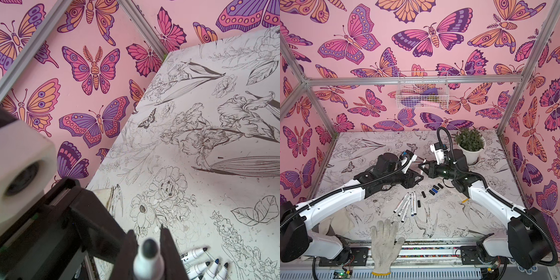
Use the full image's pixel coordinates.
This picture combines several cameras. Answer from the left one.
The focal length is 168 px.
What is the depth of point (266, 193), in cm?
25.7
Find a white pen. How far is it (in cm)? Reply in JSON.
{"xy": [148, 267], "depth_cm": 6.1}
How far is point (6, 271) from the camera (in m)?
0.093
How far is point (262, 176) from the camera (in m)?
0.272
